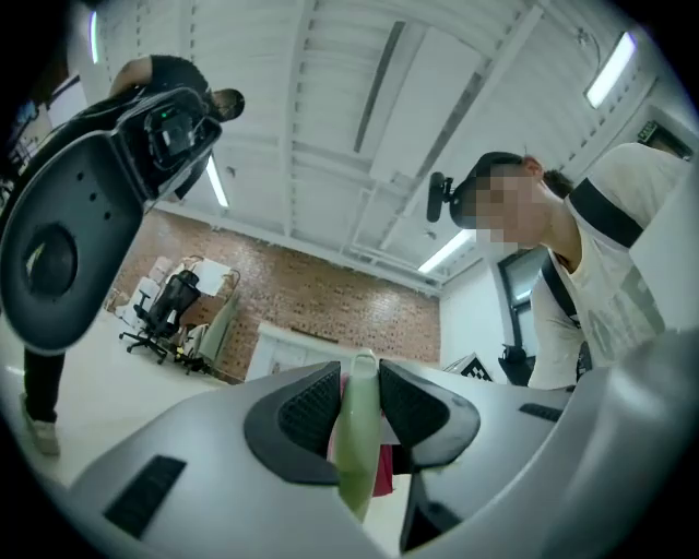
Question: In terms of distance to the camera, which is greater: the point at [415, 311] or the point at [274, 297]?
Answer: point at [415, 311]

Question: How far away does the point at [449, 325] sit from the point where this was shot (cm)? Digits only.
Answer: 293

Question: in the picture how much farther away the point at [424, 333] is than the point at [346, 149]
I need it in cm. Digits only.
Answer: 124

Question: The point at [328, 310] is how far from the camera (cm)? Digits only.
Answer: 271

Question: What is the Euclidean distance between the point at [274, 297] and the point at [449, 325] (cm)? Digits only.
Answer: 326

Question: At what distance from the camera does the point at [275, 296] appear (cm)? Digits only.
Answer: 255

